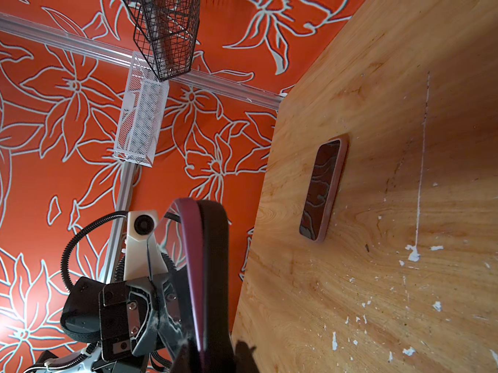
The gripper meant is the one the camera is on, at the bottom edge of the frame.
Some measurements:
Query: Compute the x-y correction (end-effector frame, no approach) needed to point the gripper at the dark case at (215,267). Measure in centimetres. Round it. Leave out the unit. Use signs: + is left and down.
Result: (0, -3)
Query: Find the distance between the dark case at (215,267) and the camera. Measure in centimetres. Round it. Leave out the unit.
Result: 9
